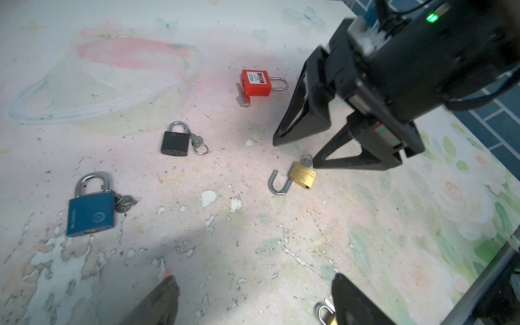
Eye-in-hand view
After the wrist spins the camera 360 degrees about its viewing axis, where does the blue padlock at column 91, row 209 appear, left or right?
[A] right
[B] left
B
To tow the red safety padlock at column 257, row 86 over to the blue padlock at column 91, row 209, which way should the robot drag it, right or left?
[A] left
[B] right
A
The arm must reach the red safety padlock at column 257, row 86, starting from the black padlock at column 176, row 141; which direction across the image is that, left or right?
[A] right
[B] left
A
